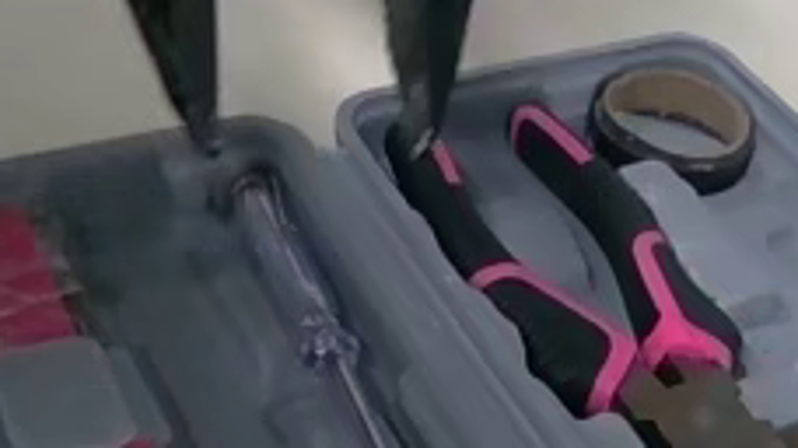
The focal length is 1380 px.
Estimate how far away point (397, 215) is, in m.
0.312
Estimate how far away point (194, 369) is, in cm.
28.7
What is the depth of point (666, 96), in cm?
36.2
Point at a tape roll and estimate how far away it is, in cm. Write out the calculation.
Pixel: (677, 120)
Edge pixels: (598, 89), (751, 150)
Apparent size = √((751 - 598)² + (150 - 89)²) = 165 px
Physical size ≈ 4.2 cm
Distance from the camera = focal length × physical size / apparent size = 1380 × 4.2 / 165 = 35.1 cm
